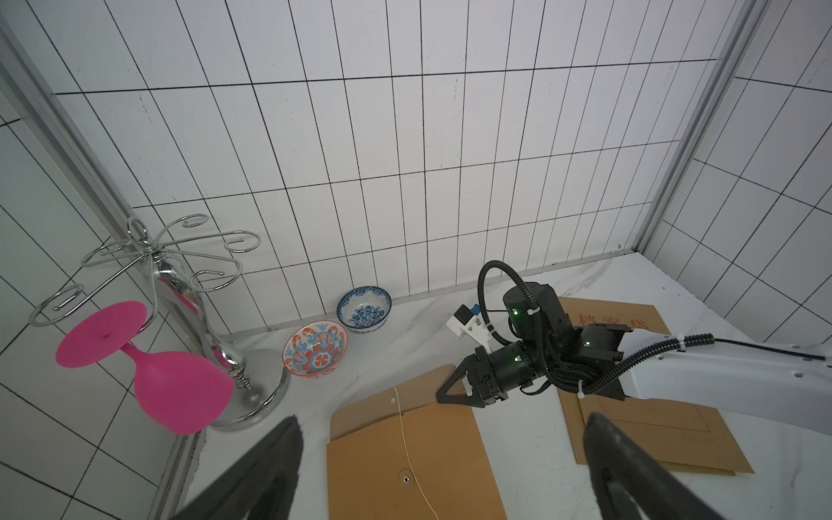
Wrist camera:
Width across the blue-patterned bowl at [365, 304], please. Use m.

~0.121 meters

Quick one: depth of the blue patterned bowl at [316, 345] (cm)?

~67.8 centimeters

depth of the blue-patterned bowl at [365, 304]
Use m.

~0.695 meters

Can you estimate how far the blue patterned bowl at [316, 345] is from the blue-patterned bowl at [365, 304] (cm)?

~14.2 centimeters

